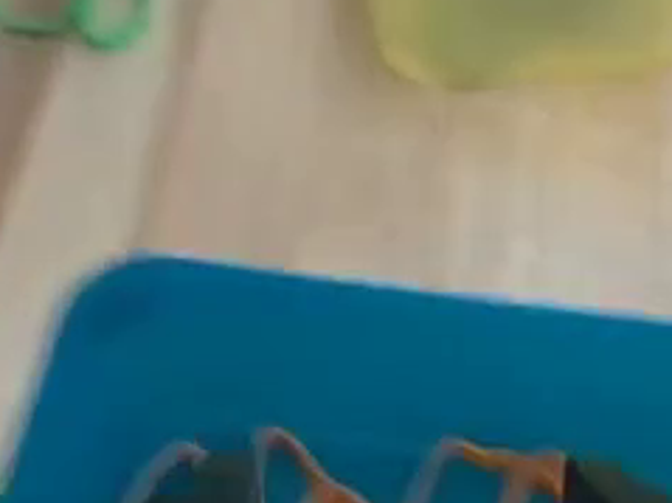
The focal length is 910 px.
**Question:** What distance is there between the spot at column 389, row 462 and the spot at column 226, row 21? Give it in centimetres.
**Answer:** About 18.9 centimetres.

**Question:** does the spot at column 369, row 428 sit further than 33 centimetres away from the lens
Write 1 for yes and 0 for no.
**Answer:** 0

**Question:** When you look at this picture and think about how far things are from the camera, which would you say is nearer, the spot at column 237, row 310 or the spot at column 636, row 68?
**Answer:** The spot at column 237, row 310.

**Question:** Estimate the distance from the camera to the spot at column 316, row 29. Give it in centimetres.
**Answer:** About 34.4 centimetres.

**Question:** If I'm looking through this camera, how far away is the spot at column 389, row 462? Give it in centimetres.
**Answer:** About 23.3 centimetres.

